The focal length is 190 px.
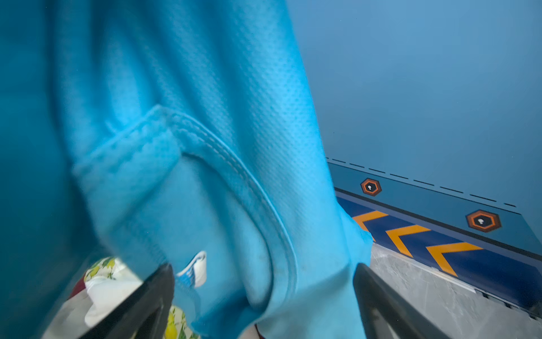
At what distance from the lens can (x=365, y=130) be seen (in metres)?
0.432

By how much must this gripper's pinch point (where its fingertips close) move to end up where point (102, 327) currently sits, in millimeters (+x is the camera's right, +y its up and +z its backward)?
(-50, 4, 35)

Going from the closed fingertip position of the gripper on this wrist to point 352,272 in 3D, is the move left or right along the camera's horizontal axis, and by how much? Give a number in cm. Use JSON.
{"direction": "right", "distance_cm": 5.2}

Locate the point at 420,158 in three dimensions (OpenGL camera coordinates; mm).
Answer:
(320, 15, -390)

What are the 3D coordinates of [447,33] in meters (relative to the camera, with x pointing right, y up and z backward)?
(0.298, 0.201, -0.307)

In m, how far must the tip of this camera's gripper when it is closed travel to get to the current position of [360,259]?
0.067

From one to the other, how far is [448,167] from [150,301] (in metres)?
0.500

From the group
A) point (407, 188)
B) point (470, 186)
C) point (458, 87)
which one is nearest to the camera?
point (458, 87)

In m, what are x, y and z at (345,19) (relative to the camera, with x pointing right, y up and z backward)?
(0.163, 0.274, -0.381)

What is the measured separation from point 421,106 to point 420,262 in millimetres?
356

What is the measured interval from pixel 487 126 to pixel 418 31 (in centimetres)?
18.9

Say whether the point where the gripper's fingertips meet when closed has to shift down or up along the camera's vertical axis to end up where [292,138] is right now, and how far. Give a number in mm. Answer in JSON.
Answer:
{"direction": "up", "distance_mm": 61}

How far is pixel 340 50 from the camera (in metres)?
0.405

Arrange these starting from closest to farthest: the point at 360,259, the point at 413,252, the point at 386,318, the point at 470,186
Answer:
the point at 386,318
the point at 360,259
the point at 470,186
the point at 413,252

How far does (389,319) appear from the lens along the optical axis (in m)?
0.072

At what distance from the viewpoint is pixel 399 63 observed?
1.170 feet

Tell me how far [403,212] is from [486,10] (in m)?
0.358

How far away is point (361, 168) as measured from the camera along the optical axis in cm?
46.9

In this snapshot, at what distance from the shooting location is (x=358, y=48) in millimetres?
385

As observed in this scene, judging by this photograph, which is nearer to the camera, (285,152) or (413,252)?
(285,152)

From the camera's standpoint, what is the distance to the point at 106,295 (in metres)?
0.285

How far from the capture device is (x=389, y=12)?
339 mm

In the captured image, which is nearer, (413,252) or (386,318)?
(386,318)

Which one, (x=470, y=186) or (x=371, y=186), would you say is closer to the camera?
(x=470, y=186)

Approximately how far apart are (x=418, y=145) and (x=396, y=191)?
10.9 centimetres

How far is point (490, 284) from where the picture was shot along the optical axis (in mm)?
394

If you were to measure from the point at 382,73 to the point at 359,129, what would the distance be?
0.371ft
